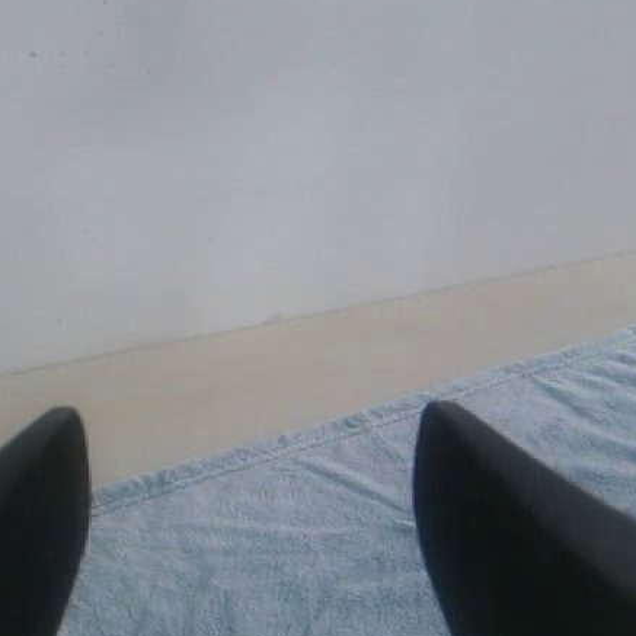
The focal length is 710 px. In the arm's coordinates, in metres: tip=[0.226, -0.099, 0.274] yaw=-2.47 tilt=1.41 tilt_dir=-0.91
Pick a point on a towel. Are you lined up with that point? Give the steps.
Towel: pixel (262, 559)
Going straight down, the gripper lands: below the image
Offset right in the image ≈ 0.024 m
Offset up in the image ≈ 0.245 m
Image right, in the arm's axes = (cos(yaw), sin(yaw)) = (cos(-2.47), sin(-2.47)) = (-0.783, -0.622)
Image up, in the arm's axes = (-sin(yaw), cos(yaw)) = (0.622, -0.783)
Move = offset right * image right + offset up * image up = 0.024 * (-0.783, -0.622) + 0.245 * (0.622, -0.783) = (0.134, -0.207) m
Goal = tip + move = (0.226, -0.099) + (0.134, -0.207) = (0.360, -0.306) m
Distance to move = sqrt(0.134^2 + (-0.207)^2) = 0.247 m
Lined up (within 0.02 m)? 0.247 >= 0.02, so no
